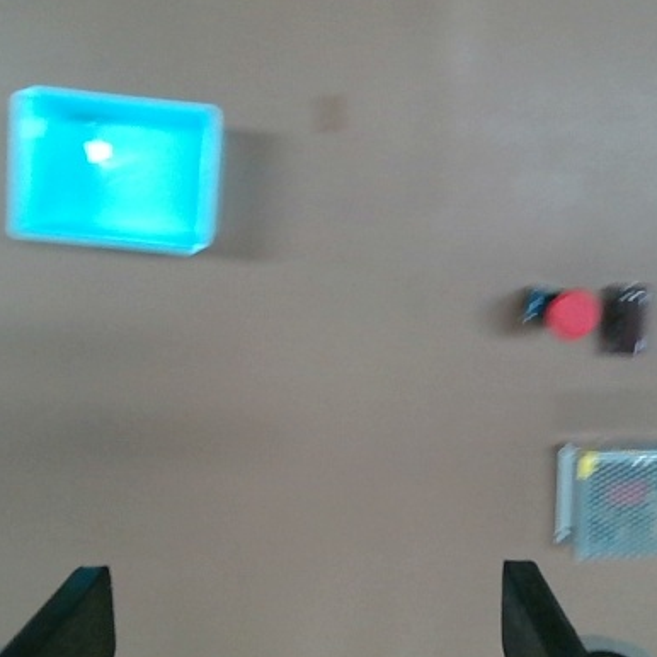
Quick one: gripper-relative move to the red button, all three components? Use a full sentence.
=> In the end effector's own frame, reaching the red button takes a move of 19.6 cm right, 4.0 cm up and 39.8 cm forward.
